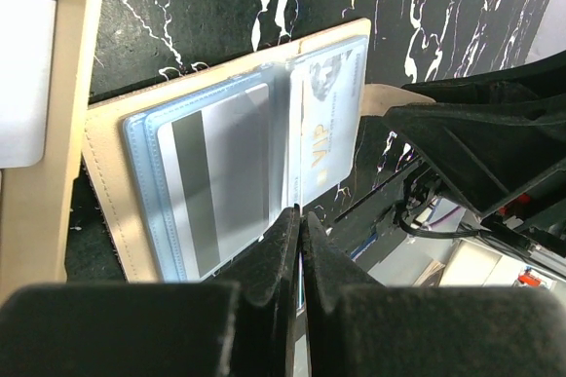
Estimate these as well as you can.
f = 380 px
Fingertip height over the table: 4.9 cm
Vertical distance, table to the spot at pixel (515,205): 10.5 cm
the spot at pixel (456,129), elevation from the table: 6.4 cm
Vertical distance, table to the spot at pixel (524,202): 10.9 cm
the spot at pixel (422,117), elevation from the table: 4.6 cm
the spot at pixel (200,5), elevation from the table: 0.0 cm
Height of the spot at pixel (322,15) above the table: 0.0 cm
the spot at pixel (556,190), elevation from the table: 11.9 cm
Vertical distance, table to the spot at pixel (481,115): 7.5 cm
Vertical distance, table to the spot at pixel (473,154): 7.7 cm
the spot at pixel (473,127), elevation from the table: 7.2 cm
